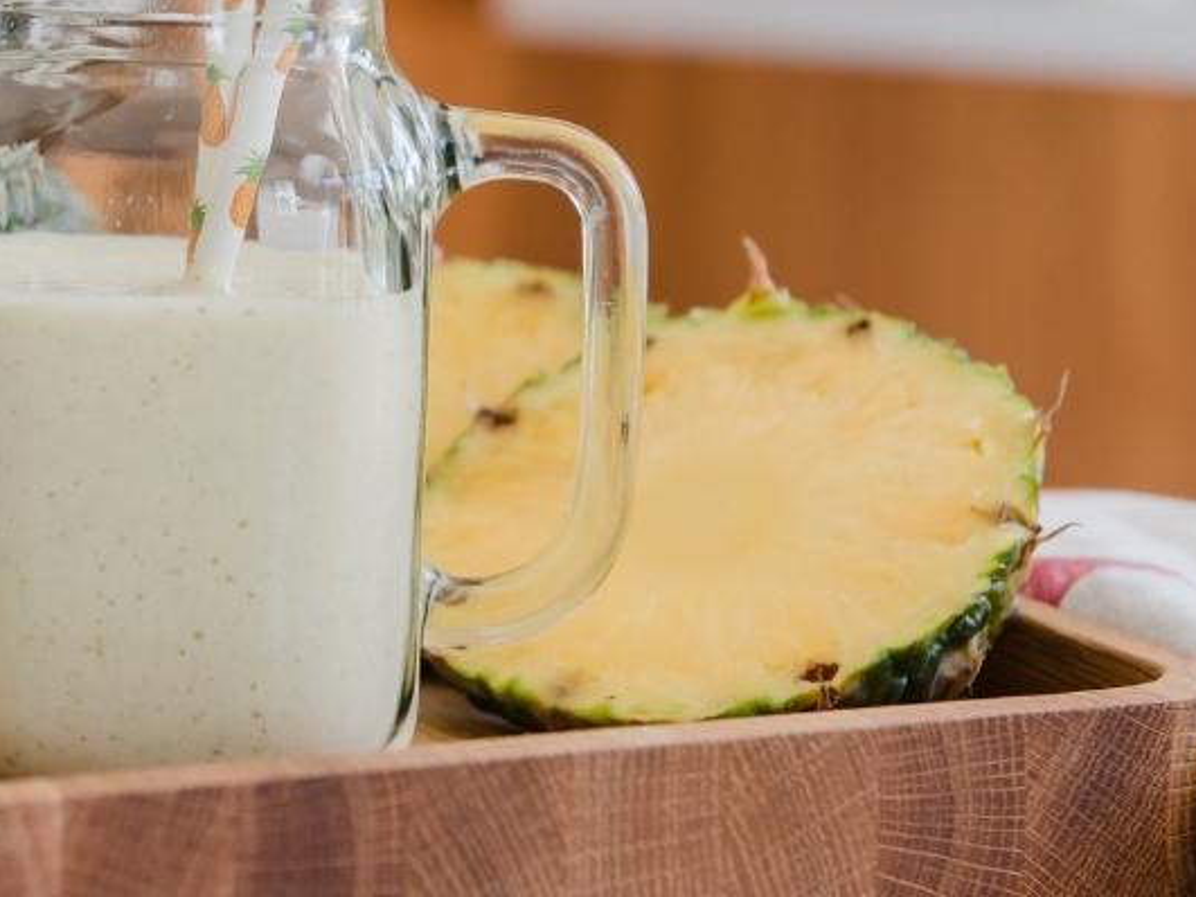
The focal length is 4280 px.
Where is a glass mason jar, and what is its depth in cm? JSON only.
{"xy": [165, 393], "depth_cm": 65.6}
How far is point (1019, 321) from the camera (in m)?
1.925
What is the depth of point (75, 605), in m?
0.661
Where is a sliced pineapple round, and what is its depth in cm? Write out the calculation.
Position in the image: (760, 524)
Edges: (435, 562), (1041, 460)
Apparent size = √((1041 - 435)² + (562 - 460)²) = 615 px
Real size ≈ 10.3 cm
Distance = focal length · real size / apparent size = 4280 · 10.3 / 615 = 71.7 cm
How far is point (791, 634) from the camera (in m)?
0.697
